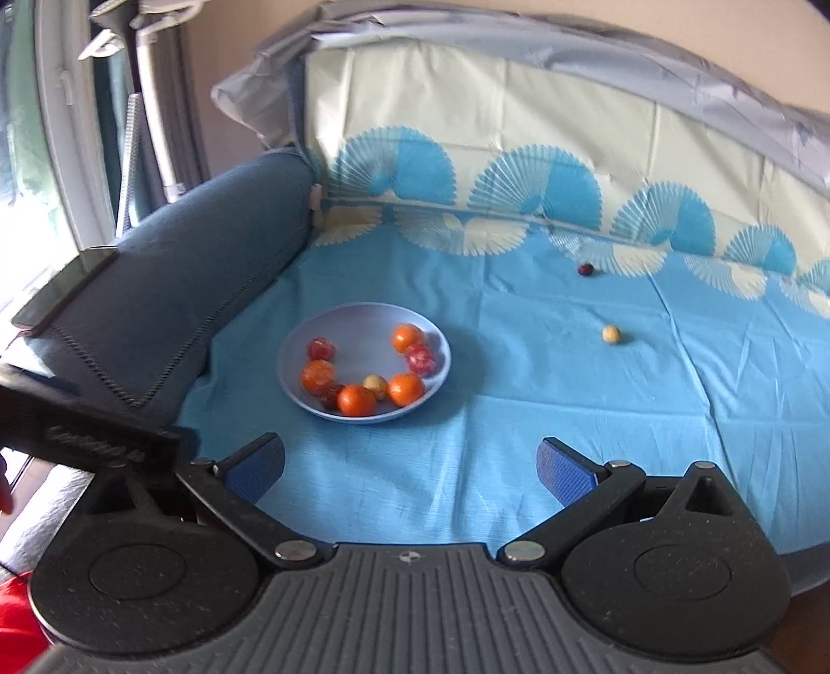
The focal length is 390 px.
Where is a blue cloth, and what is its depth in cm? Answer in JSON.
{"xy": [713, 375], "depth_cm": 42.5}
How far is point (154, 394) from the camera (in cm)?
34.2
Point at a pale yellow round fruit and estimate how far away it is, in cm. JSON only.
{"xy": [373, 382], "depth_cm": 40.9}
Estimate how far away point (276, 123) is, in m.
0.735
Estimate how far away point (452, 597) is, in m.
0.048
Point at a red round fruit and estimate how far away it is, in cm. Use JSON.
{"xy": [422, 363], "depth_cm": 43.4}
